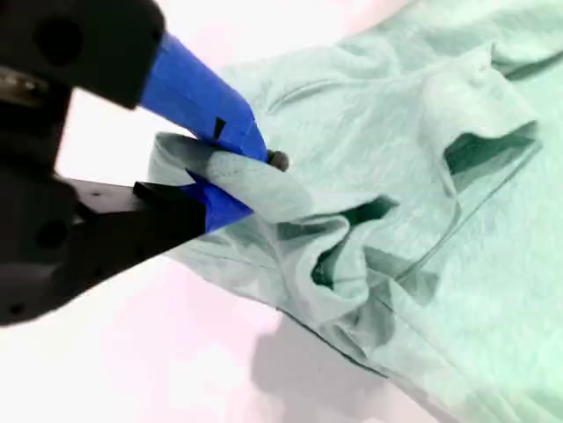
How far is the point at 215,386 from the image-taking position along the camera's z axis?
7.08 inches

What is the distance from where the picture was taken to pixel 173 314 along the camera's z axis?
201mm

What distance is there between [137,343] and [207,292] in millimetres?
69

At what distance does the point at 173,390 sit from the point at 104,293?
0.089m

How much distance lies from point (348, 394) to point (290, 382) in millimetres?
26

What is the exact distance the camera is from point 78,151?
28.4cm

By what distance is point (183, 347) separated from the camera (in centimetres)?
19.5

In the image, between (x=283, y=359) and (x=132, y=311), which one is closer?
(x=283, y=359)

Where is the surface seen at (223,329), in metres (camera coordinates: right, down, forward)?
(-0.037, 0.064, 0.179)

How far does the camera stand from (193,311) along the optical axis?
0.192m

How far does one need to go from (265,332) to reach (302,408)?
0.034m

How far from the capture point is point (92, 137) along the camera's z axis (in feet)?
0.895

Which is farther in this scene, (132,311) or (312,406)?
(132,311)

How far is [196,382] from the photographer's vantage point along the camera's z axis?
18.7cm

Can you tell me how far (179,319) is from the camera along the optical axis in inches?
7.79

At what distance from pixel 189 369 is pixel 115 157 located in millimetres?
154

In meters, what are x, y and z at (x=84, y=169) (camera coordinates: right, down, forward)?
(-0.155, -0.027, 0.276)

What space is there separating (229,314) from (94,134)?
184mm

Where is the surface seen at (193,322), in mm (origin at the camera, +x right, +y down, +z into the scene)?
(-54, 65, 191)

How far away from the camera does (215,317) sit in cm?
18.2
